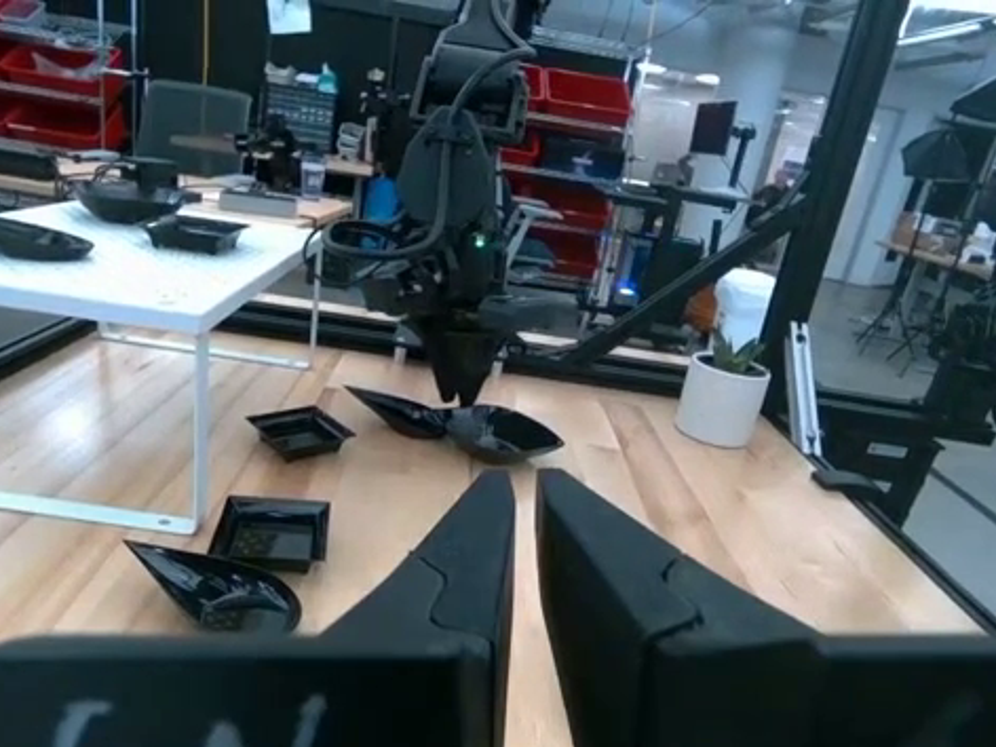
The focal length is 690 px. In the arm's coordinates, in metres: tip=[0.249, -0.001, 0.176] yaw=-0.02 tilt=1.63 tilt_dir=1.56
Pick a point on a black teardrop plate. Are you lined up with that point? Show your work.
Black teardrop plate: pixel (233, 598)
Spot straight below the gripper: below the image
Error right in the image: about -0.096 m
Error up in the image: about 0.182 m
Image right, in the arm's axes = (cos(yaw), sin(yaw)) = (cos(-0.02), sin(-0.02)) = (1.000, -0.020)
Image up, in the arm's axes = (-sin(yaw), cos(yaw)) = (0.020, 1.000)
Move = error right * image right + error up * image up = -0.096 * (1.000, -0.020) + 0.182 * (0.020, 1.000) = (-0.092, 0.184) m
New position = tip + move = (0.249, -0.001) + (-0.092, 0.184) = (0.157, 0.183) m
Length of the move = sqrt((-0.092)^2 + 0.184^2) = 0.206 m
Lined up (within 0.02 m)? 0.206 >= 0.02, so no
